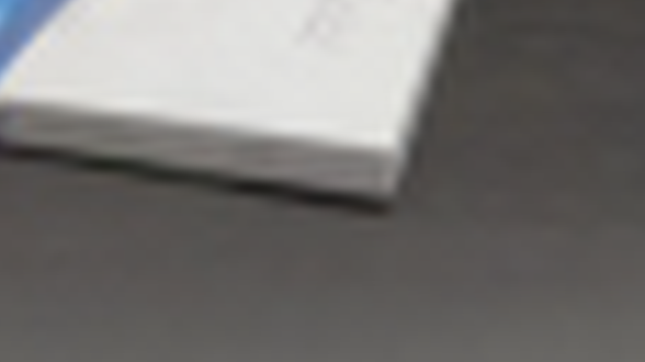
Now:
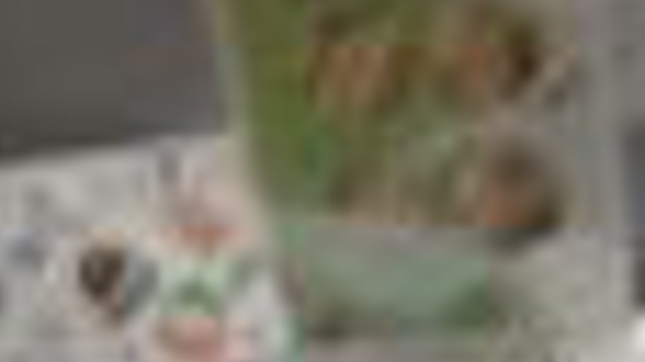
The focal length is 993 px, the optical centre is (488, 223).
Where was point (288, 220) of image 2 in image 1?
out of view
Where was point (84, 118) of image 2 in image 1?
out of view
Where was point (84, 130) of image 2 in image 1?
out of view
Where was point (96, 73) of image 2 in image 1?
out of view
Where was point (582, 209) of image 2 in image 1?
out of view
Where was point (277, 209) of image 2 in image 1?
out of view
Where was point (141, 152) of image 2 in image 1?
out of view
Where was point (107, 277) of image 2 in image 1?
out of view
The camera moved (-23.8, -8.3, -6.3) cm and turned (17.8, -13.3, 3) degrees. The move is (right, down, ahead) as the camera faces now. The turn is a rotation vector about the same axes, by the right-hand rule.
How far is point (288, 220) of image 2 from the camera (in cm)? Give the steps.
In image 1: out of view, so can't triangulate
Estimated depth ≈ 56.6 cm
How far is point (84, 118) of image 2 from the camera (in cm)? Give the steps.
In image 1: out of view, so can't triangulate
Estimated depth ≈ 62.3 cm
